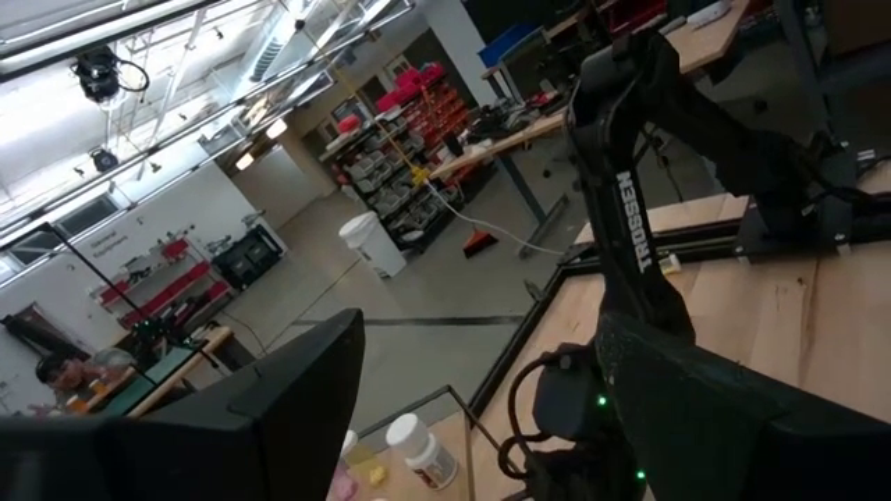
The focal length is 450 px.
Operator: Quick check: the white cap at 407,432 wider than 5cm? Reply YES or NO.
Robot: NO
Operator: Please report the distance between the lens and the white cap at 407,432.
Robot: about 390mm
